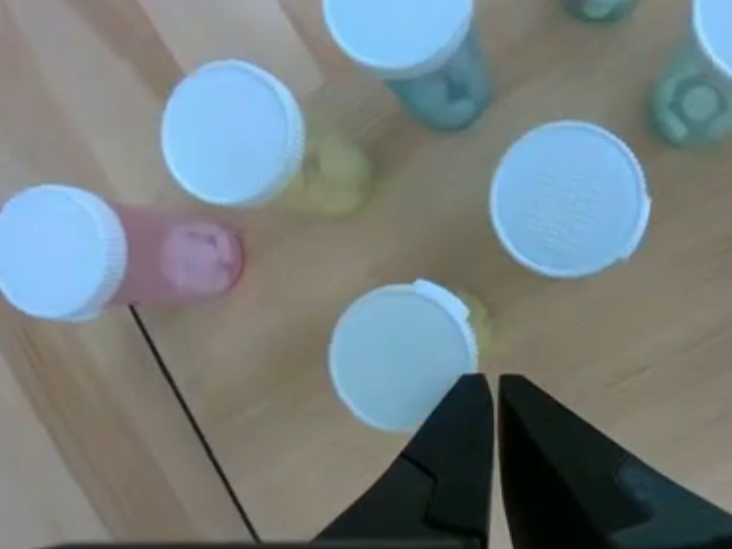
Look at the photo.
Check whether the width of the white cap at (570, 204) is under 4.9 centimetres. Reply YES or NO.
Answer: YES
